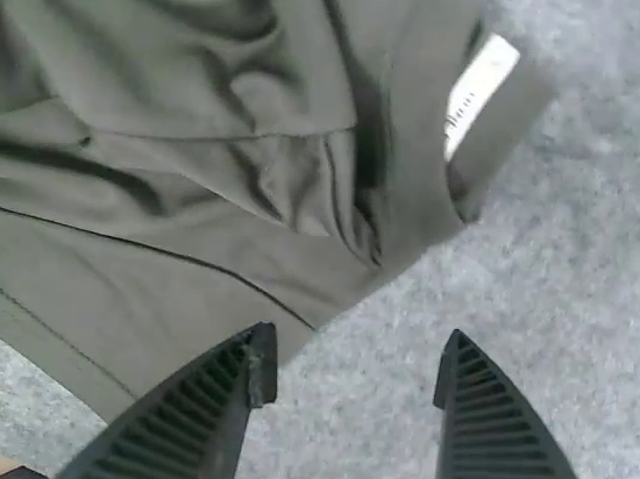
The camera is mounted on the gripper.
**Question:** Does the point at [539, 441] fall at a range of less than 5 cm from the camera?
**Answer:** no

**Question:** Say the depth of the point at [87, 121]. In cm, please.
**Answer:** 17.4 cm

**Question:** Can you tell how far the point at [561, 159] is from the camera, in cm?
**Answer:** 19.8 cm

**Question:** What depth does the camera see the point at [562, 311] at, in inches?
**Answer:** 8.7 in

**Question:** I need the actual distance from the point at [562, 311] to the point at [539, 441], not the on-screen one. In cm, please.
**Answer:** 14.5 cm

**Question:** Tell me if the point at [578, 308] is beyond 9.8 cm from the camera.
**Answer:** yes

